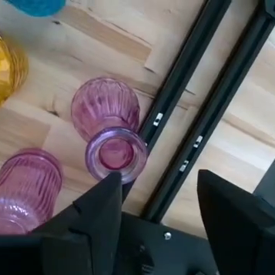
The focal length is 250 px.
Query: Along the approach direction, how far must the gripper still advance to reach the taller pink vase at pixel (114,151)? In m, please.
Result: 0.031 metres.
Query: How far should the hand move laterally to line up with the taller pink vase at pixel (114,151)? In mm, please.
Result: Left: 23 millimetres.
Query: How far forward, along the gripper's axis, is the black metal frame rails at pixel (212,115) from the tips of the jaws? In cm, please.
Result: 18.0 centimetres.
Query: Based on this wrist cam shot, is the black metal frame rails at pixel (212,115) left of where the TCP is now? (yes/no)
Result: No.
